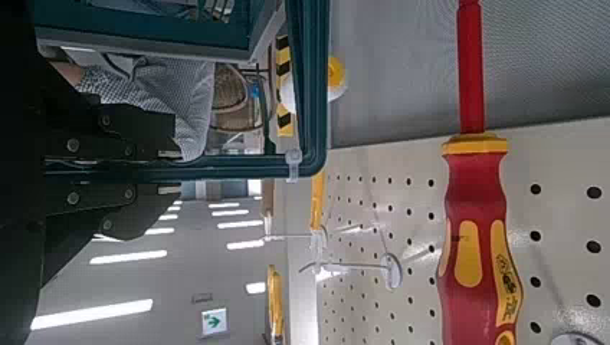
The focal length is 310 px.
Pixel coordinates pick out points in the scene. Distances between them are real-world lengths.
Q1. The point at (344,237) to the point at (548,63), how far? A rough figure will do. Tell me briefly.
A1. Roughly 288 mm in a straight line.

Q2. I need the actual distance from the point at (226,295) to the point at (410,214), not the on-screen one. A rough figure will do. Tell me briefly.
A2. 2849 mm or so.

Q3. How far back from the lens is the point at (360,91)? A rough figure will do. Tell me briefly.
A3. Its depth is about 430 mm.

Q4. Of the point at (548,63) and the point at (422,174), which one is farther from the camera? Tell me briefly.
A4. The point at (422,174) is further.

Q5. What's the range from the camera to the point at (410,214)? A rough figure will do. Tell me briefly.
A5. I'd say 297 mm.

Q6. I need the actual distance from the point at (360,91) to the point at (422,174), not the on-screen one. A rough figure will do. Tell me briefly.
A6. I get 191 mm.

